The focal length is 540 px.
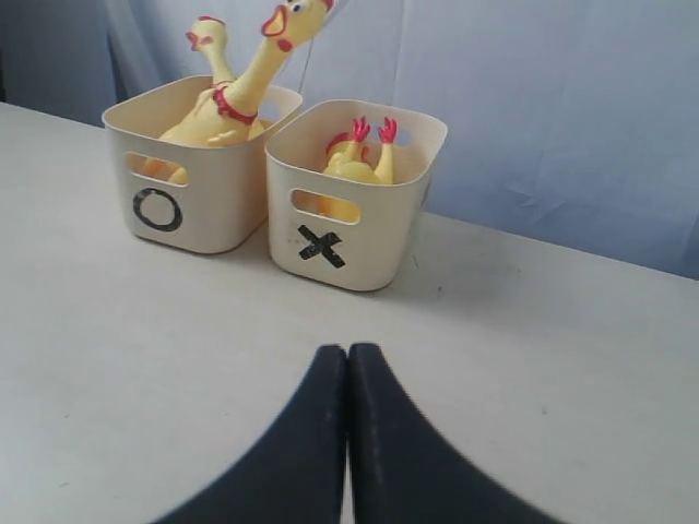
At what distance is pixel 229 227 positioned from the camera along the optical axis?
627mm

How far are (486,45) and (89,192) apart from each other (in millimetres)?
594

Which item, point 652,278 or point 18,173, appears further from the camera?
point 18,173

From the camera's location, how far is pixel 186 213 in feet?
1.99

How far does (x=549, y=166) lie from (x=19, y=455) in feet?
2.42

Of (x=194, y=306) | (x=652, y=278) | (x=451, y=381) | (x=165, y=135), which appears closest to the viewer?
(x=451, y=381)

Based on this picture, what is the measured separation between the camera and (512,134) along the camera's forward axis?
2.684 feet

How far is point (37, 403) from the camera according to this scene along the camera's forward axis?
447 mm

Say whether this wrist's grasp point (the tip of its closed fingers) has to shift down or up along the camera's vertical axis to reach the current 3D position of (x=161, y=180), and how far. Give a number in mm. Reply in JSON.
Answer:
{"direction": "up", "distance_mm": 96}

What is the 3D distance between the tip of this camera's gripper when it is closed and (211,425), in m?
0.36

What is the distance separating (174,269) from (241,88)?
21.7cm

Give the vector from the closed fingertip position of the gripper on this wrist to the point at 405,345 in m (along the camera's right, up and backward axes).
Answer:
(0.059, -0.075, -0.421)

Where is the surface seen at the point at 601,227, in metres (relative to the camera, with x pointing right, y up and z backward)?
(0.386, 0.017, -0.825)

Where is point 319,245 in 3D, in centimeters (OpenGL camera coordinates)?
(-3.0, -0.7, -58.0)

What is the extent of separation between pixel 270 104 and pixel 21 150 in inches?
15.72

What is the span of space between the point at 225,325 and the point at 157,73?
821 mm

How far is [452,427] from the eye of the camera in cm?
46.1

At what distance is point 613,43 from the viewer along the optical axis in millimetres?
708

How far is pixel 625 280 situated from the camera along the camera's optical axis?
679 mm

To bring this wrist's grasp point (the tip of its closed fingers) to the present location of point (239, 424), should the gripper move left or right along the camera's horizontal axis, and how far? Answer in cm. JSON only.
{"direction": "left", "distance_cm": 8.8}

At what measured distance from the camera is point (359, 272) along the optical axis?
1.927 feet

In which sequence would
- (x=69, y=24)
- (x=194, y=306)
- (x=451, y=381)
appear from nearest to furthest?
(x=451, y=381) → (x=194, y=306) → (x=69, y=24)

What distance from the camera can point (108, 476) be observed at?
0.40 m

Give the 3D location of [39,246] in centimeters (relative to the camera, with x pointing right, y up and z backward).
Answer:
(-35.7, -0.8, -63.0)

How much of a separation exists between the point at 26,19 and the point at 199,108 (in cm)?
100.0

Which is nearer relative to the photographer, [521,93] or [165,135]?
[165,135]

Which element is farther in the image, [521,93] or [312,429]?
[521,93]
